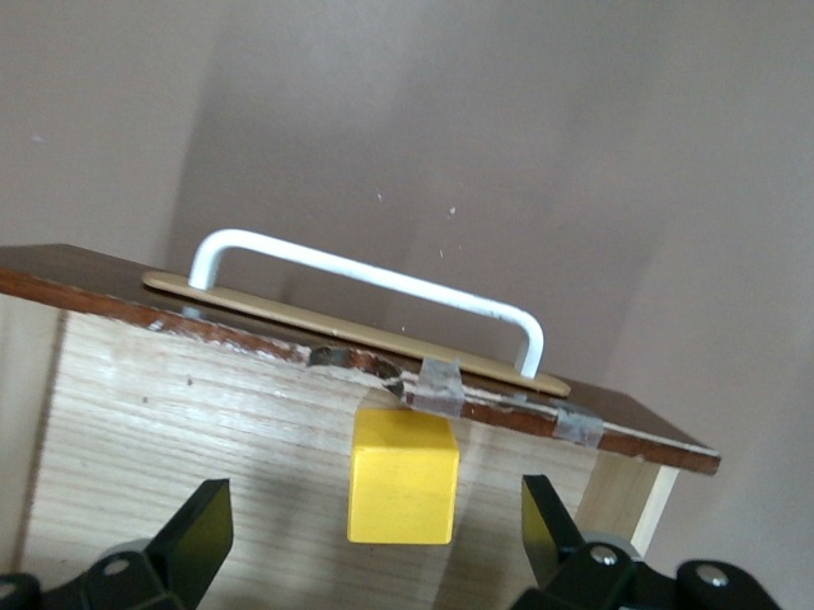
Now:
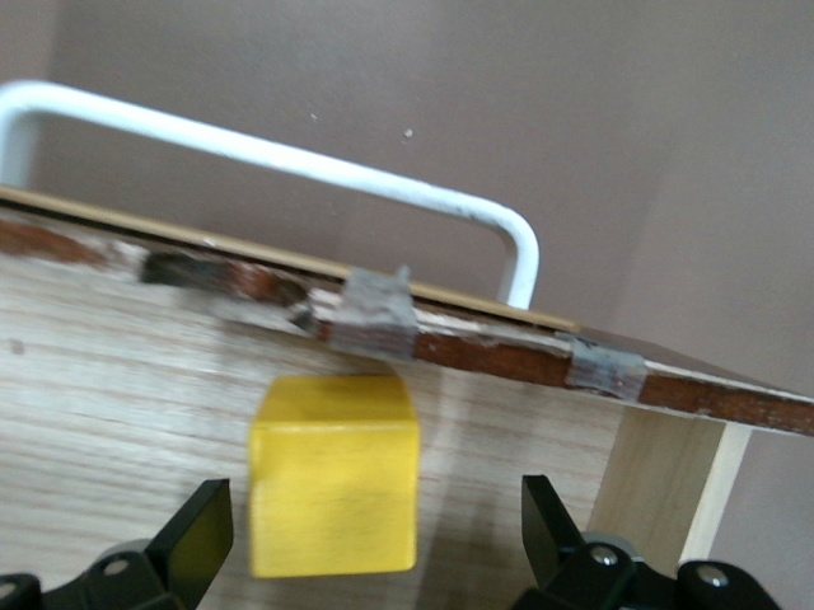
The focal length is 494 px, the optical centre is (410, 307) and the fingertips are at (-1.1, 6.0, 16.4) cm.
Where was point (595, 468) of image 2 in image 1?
[580, 483]
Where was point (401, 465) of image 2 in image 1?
[446, 477]
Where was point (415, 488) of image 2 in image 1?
[454, 492]
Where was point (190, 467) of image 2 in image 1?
[295, 466]
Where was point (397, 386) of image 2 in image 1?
[442, 421]
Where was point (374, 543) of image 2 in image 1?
[426, 525]
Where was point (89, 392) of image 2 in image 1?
[233, 412]
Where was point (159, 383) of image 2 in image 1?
[279, 408]
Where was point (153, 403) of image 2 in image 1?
[274, 422]
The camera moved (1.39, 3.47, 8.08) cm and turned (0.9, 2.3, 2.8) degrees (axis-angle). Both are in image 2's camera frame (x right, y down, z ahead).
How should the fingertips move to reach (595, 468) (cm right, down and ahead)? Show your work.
Same point in image 1: (580, 483)
Lens distortion: small
Without the rotation = (580, 483) rotated by (-0.9, -2.3, -2.8) degrees = (567, 481)
Shift in x = 567 - 595 = -28 px
Pixels from centre = 567 - 410 = 157 px
Depth = (focal length * move right - pixels from centre * move ahead) / shift = (494 * 1.39 - 157 * 8.08) / (-28) = (686.66 - 1268.56) / (-28) = -581.9 / (-28) = 20.8 cm
Right of the camera ≈ 7.9 cm
Down from the camera ≈ 6.9 cm
Offset = (right, down, depth) - fingertips = (7.9, 6.9, 20.8) - (-1.1, 6.0, 16.4) = (9.0, 0.9, 4.4) cm
Between the fingers? no
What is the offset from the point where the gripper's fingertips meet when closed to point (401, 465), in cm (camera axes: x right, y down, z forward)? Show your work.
Same point in image 1: (446, 477)
Lens distortion: small
Without the rotation = (446, 477) rotated by (-0.9, -2.3, -2.8) degrees = (435, 484)
Shift in x = 435 - 401 = 34 px
Pixels from centre = 435 - 410 = 25 px
Depth = (focal length * move right - pixels from centre * move ahead) / shift = (494 * 1.39 - 25 * 8.08) / 34 = (686.66 - 202) / 34 = 484.66 / 34 = 14.3 cm
Right of the camera = (x - centre x) * depth / focal length = (401 - 410) * 14.3 / 494 = -0.3 cm
Down from the camera = (y - centre y) * depth / focal length = (465 - 307) * 14.3 / 494 = 4.6 cm
Offset = (right, down, depth) - fingertips = (-0.3, 4.6, 14.3) - (-1.1, 6.0, 16.4) = (0.8, -1.4, -2.1) cm
Between the fingers? maybe
